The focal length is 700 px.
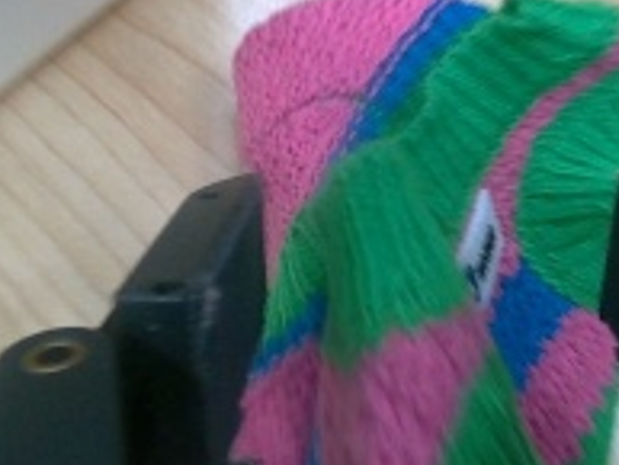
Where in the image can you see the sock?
(444, 213)

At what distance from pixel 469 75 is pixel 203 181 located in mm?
67

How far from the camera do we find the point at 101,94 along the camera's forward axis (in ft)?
0.56

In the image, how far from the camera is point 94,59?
0.568 feet

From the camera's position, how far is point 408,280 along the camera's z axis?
80 mm

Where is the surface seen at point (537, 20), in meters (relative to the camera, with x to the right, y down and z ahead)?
(0.043, -0.040, 0.127)

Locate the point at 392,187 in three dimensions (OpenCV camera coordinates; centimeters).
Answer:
(1.0, -0.6, 8.6)

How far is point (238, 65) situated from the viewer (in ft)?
0.50

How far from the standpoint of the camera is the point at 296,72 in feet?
0.47

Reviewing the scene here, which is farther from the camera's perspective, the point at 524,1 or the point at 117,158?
the point at 117,158

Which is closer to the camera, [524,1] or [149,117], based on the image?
[524,1]

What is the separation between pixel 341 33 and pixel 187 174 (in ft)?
0.16

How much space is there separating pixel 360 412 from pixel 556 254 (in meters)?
0.08

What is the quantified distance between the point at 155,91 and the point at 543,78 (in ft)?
0.30

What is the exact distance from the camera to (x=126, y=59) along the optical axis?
174 millimetres

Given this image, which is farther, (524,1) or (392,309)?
(524,1)

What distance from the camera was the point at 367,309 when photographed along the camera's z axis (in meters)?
0.08

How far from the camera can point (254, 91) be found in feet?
0.48
